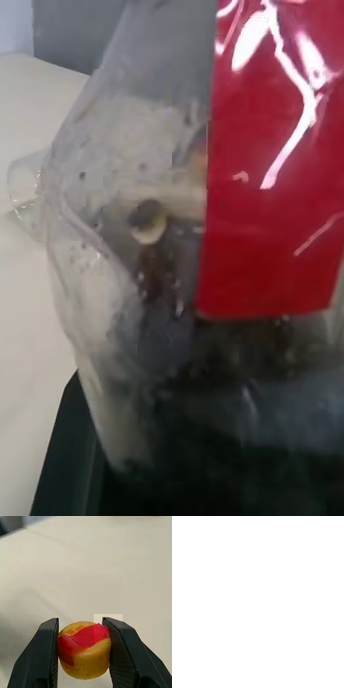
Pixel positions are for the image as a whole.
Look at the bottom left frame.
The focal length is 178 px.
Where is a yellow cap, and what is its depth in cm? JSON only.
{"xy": [84, 649], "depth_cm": 7.6}
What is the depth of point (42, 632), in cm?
7.7
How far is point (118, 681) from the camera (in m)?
0.07
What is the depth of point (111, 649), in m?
0.08
